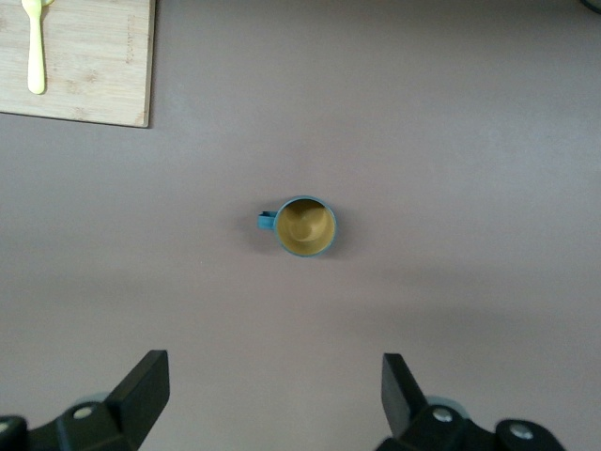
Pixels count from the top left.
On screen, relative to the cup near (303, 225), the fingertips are lower.
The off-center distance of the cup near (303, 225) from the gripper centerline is 1.6 centimeters right.
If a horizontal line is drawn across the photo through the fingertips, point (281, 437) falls below it.
